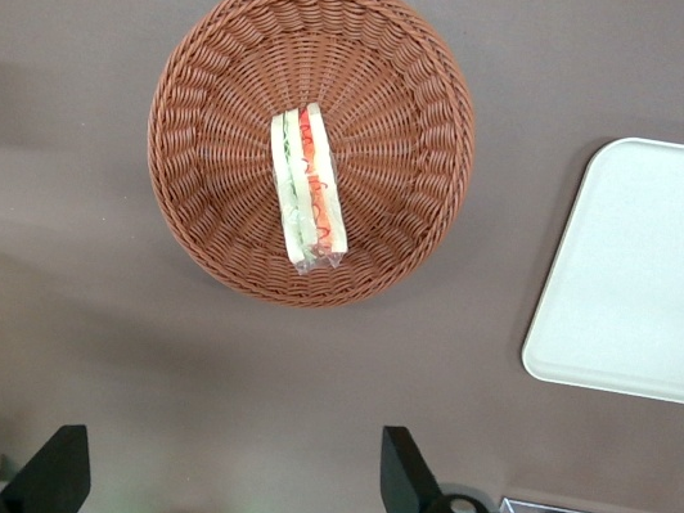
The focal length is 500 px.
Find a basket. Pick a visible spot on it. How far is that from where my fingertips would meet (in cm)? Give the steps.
Where the fingertips would meet: at (239, 434), depth ≈ 16.3 cm
Basket: at (210, 112), depth ≈ 48.8 cm
Forward = object depth - fingertip depth = 48.8 - 16.3 = 32.5 cm
Right of the fingertips ≈ -5.2 cm
Down from the fingertips ≈ -21.1 cm
Straight-line distance = sqrt(forward^2 + right^2 + down^2) = sqrt(32.5^2 + (-5.2)^2 + (-21.1)^2) = 39.1 cm
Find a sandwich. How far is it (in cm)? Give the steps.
Location: (307, 188)
Edges: (278, 193), (335, 183)
Size in pixels = sqrt((335 - 278)^2 + (193 - 183)^2) = 58 px
Real size ≈ 4.9 cm
Distance from the camera = focal length * real size / size in pixels = 500 * 4.9 / 58 = 42.2 cm
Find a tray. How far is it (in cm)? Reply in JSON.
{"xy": [620, 280], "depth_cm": 51.4}
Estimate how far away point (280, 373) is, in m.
0.589
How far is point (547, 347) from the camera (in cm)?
54.6
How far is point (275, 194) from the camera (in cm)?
50.4
